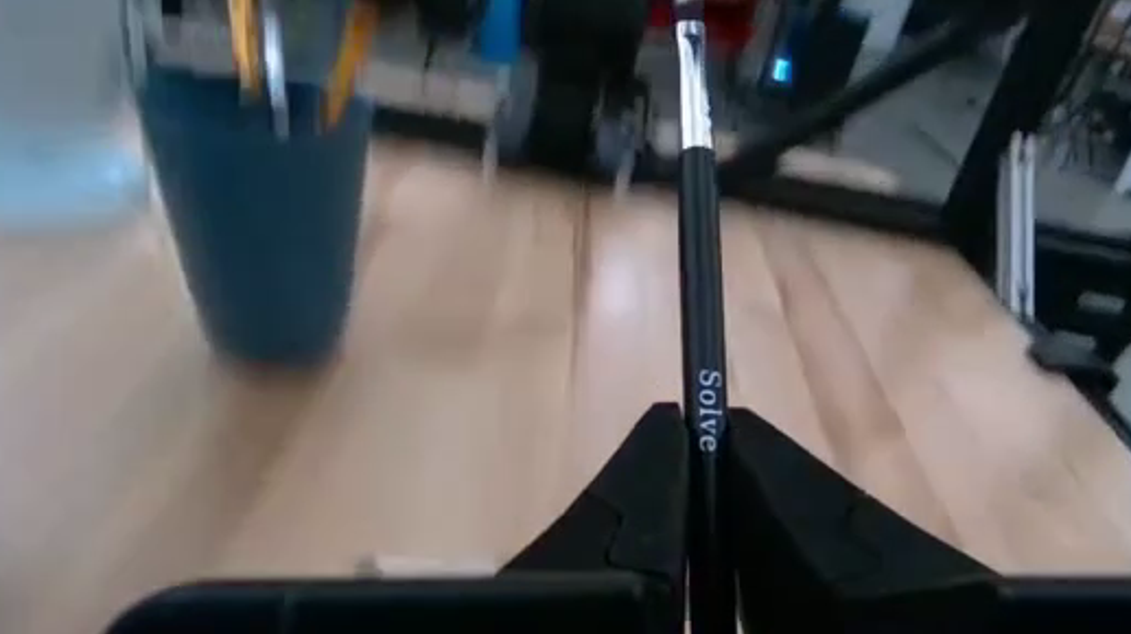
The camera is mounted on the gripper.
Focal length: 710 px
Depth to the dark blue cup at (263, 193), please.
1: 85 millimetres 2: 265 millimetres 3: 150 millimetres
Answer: 2: 265 millimetres
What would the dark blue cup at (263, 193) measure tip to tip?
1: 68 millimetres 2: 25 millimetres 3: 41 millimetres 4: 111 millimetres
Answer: 4: 111 millimetres
